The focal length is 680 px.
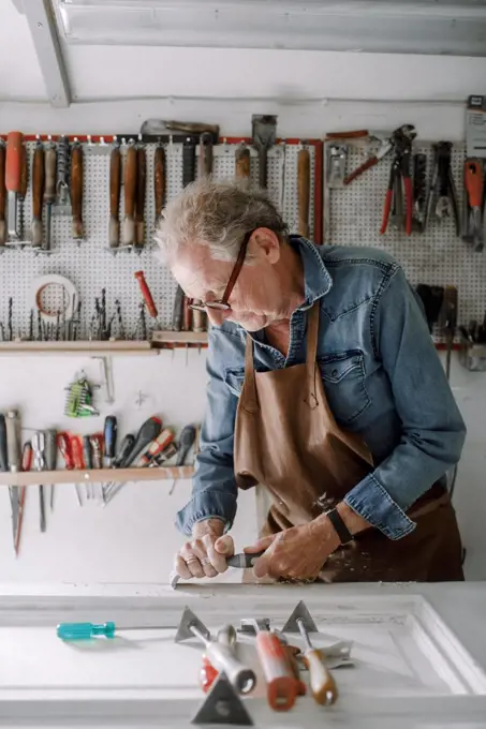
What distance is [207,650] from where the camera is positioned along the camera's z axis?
1.01 metres

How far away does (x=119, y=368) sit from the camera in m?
2.77

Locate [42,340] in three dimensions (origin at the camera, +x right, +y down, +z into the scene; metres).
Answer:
(-0.79, -0.09, 2.68)

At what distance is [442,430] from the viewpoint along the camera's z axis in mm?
1448

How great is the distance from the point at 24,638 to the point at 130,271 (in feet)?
5.88

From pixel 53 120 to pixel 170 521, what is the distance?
1.68 metres

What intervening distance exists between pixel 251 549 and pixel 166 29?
1.58 meters

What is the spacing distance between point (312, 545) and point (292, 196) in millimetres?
1709

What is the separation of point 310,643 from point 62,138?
219cm

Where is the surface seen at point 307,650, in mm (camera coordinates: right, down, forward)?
(99, 439, 1047)

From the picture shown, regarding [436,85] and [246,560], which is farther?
[436,85]

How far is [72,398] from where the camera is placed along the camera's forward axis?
2723mm

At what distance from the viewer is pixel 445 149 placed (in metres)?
2.67

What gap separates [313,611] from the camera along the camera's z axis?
121 cm

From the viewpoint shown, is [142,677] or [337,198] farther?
[337,198]

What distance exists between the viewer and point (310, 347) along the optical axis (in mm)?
1533

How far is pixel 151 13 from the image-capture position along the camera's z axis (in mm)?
1991

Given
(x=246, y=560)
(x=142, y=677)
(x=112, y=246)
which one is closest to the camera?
(x=142, y=677)

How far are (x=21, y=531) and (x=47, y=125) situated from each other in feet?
5.36

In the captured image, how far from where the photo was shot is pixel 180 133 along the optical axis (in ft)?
8.79

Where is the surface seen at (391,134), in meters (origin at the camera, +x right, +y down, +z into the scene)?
(0.59, -0.91, 2.70)

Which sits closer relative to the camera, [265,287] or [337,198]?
[265,287]

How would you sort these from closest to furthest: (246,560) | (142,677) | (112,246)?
(142,677) → (246,560) → (112,246)
